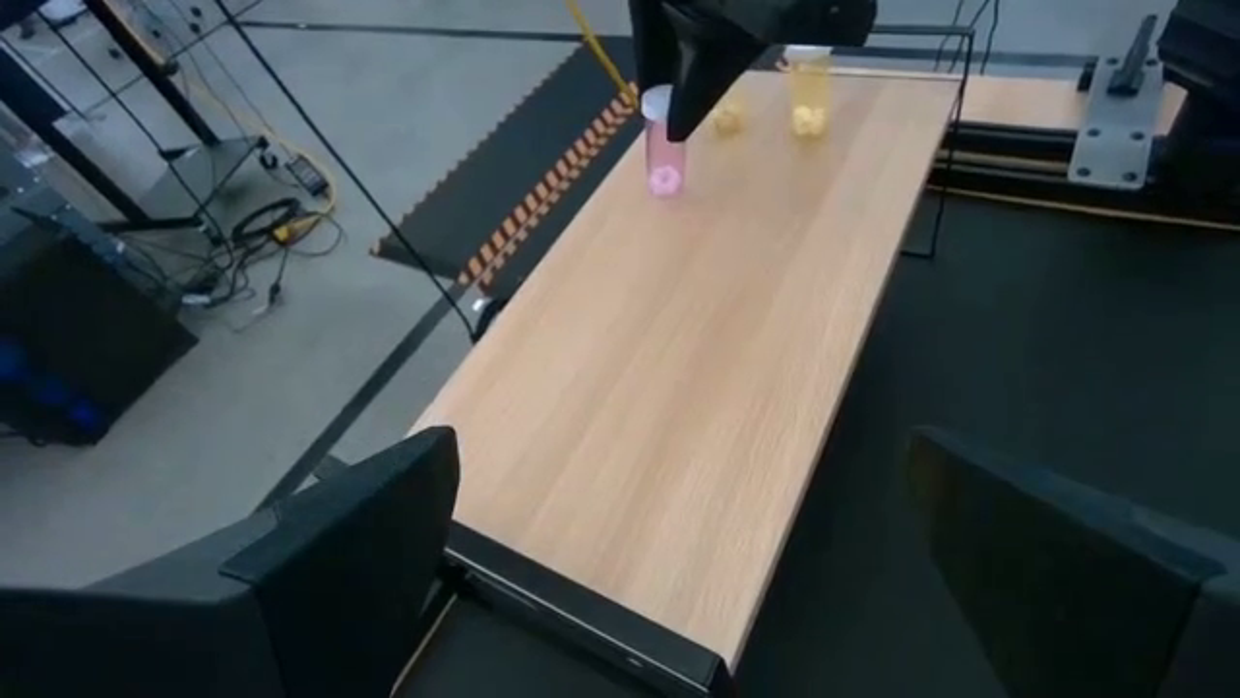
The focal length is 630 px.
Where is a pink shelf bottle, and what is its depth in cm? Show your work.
Location: (665, 154)
Edges: (660, 85), (668, 196)
Apparent size = sqrt((668 - 660)**2 + (196 - 85)**2) = 111 px
Actual size ~ 6.7 cm
Depth = focal length * actual size / apparent size = 630 * 6.7 / 111 = 38.0 cm
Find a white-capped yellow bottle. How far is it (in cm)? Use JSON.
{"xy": [806, 88], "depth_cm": 39.0}
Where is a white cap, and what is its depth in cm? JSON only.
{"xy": [655, 97], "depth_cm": 33.6}
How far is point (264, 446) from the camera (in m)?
1.766
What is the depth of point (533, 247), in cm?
199.9
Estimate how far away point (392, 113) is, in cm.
286.1
